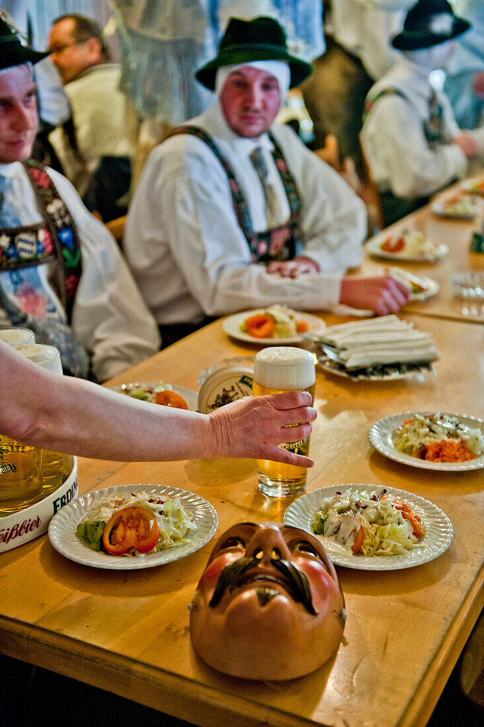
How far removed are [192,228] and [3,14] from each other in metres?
0.92

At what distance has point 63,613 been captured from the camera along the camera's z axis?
1011 millimetres

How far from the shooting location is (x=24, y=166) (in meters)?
2.40

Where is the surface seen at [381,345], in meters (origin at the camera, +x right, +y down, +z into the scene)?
(0.36, -0.05, 1.86)

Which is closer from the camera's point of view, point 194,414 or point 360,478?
point 194,414

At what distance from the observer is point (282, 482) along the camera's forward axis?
4.34ft

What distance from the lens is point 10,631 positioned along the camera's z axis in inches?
39.5

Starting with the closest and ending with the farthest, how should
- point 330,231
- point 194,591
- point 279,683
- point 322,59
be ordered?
1. point 279,683
2. point 194,591
3. point 330,231
4. point 322,59

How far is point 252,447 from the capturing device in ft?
3.93

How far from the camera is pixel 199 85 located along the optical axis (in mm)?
3674

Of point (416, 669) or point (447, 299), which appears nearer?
point (416, 669)

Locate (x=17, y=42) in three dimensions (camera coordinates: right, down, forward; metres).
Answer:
(-0.66, -0.95, 2.11)

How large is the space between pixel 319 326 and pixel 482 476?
0.91 m

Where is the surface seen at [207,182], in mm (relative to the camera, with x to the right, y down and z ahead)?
(-130, -690, 2727)

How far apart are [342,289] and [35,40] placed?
186 centimetres

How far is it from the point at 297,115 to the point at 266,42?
482 centimetres

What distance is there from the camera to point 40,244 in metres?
2.38

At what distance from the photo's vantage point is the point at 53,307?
2.41 meters

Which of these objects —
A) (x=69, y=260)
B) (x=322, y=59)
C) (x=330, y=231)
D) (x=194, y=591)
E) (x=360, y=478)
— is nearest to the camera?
(x=194, y=591)

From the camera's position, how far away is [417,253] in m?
3.05

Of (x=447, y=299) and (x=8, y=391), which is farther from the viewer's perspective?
(x=447, y=299)

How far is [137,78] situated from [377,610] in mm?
3234

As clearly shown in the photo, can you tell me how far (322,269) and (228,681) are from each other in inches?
85.9
